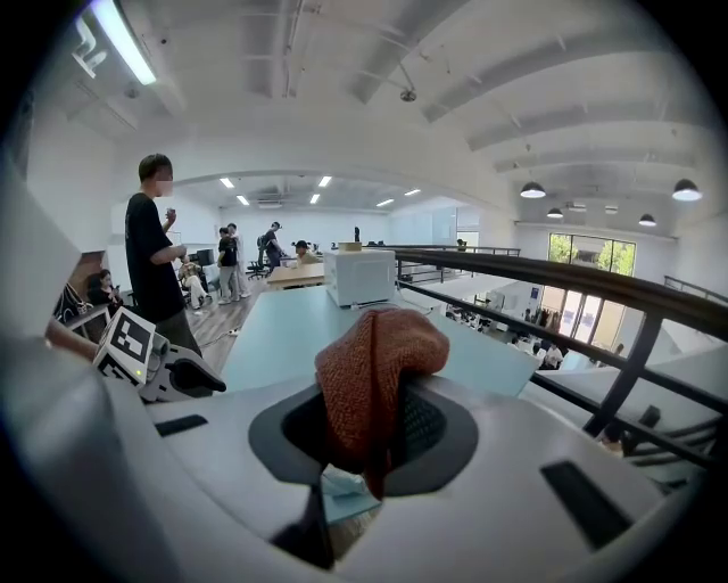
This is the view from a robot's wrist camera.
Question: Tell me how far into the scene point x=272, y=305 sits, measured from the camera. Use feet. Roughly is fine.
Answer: 3

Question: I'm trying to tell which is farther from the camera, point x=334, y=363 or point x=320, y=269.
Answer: point x=320, y=269

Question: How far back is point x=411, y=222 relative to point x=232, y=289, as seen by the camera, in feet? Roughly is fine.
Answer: 8

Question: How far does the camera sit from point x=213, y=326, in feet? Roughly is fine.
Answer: 7

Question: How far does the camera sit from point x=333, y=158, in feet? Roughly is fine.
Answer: 8

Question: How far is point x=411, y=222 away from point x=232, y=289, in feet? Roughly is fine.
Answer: 19

